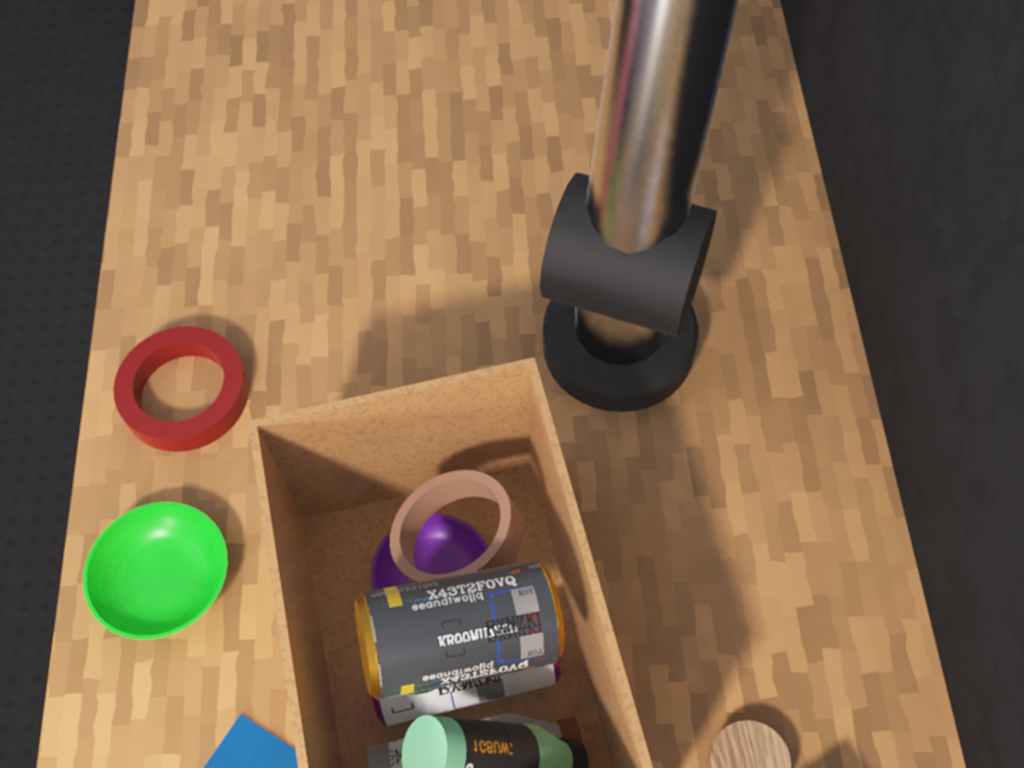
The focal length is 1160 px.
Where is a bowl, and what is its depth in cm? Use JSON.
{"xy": [155, 570], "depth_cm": 91.1}
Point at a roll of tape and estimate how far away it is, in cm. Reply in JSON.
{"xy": [166, 352], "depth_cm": 99.5}
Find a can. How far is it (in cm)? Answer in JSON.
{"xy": [458, 629], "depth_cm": 70.1}
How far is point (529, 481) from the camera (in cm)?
94.1
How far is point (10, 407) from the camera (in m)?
2.040
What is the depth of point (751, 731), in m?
0.823
